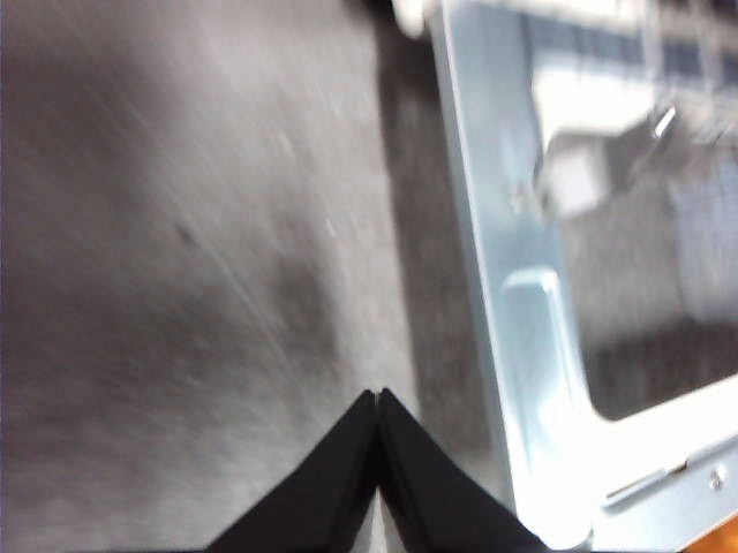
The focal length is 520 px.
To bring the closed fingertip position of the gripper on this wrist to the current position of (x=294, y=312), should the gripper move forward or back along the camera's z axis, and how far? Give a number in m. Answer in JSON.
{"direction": "forward", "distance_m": 0.025}

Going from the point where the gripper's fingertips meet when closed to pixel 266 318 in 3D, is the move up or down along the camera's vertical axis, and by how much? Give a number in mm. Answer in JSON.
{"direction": "up", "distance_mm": 18}

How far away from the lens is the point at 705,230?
0.838 feet

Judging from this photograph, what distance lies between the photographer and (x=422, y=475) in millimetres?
81

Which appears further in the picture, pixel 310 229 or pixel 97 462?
pixel 310 229

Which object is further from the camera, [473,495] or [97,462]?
[97,462]

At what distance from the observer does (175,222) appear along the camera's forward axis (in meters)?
0.136

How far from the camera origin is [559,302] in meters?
0.140

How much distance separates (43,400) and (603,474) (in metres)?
0.139

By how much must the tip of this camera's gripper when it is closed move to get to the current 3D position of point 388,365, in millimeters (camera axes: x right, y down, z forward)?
(2, -2, 37)

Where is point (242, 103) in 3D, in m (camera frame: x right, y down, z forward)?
(-0.039, -0.050, 0.151)

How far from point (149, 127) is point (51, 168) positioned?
25mm

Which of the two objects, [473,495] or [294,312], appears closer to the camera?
[473,495]

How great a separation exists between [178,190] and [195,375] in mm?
48

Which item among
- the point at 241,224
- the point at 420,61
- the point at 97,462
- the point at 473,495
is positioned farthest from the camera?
the point at 420,61

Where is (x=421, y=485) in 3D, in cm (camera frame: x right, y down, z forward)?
(0.6, 3.1, 7.8)

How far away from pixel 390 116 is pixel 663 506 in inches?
5.67

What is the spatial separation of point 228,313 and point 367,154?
0.222 feet

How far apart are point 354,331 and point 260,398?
0.110 feet

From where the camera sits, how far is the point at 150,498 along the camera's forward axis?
0.124 meters

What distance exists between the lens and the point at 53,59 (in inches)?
5.06

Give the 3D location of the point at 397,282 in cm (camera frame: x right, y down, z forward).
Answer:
(0.6, 0.2, 16.6)

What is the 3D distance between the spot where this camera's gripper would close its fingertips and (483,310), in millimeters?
33

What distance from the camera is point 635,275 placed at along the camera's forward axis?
0.225m

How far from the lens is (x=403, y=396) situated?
6.36 inches

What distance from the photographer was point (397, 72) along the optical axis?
17.9 centimetres

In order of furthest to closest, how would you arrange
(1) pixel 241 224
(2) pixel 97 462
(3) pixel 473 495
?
(1) pixel 241 224 → (2) pixel 97 462 → (3) pixel 473 495
